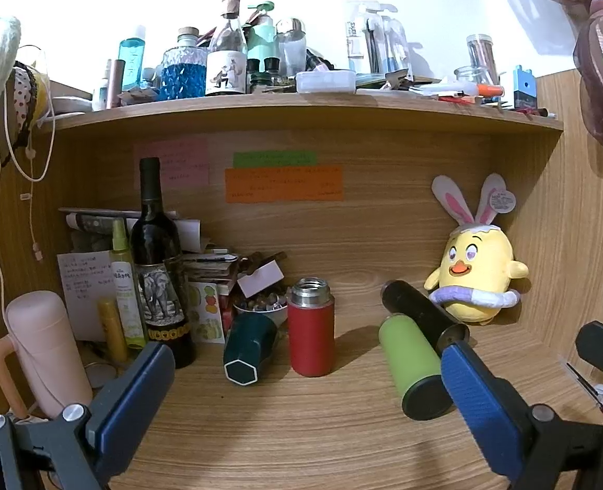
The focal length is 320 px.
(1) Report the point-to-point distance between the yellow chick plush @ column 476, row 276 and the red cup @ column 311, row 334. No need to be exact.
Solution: 30 cm
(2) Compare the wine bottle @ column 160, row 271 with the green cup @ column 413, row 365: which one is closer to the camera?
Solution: the green cup
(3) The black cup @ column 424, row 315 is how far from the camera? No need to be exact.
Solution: 46 cm
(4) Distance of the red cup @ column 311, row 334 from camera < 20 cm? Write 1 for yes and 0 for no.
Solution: 0
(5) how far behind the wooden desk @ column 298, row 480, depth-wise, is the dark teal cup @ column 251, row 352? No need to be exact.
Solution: 14 cm
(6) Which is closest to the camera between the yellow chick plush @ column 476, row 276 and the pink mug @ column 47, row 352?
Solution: the pink mug
